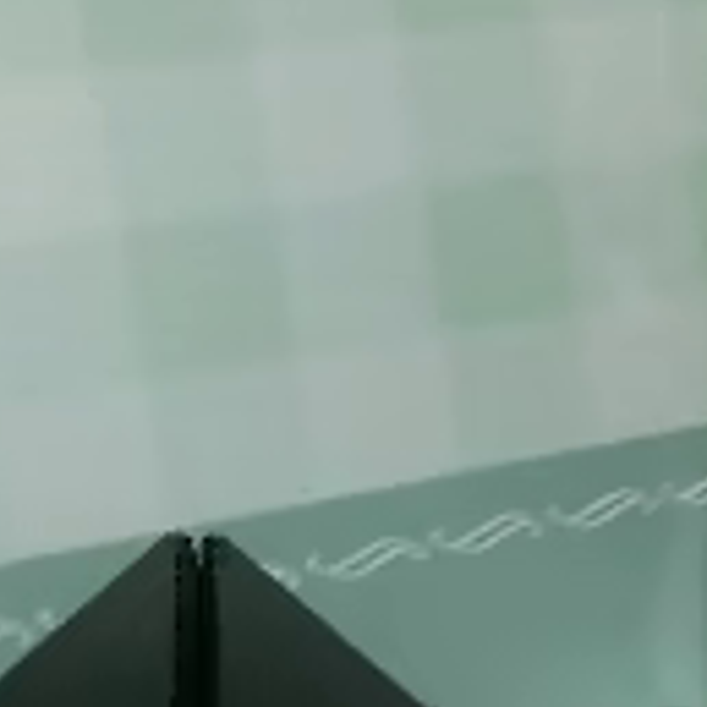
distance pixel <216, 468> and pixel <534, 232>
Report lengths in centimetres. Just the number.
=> 10.7
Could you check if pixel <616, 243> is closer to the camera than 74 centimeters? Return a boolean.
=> true
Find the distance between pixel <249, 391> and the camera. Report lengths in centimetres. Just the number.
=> 33.4
